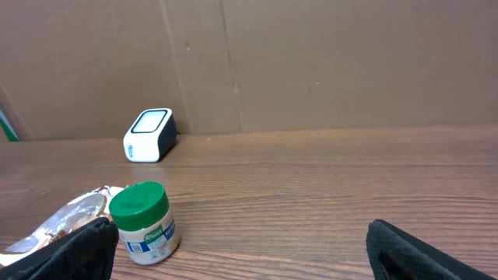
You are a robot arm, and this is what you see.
Based on this wrist cam shot, is the green-lidded jar left of where the TCP is now?

Yes

how far forward along the gripper's axis is the green-lidded jar relative to the finger tips
Use inches.

5.9

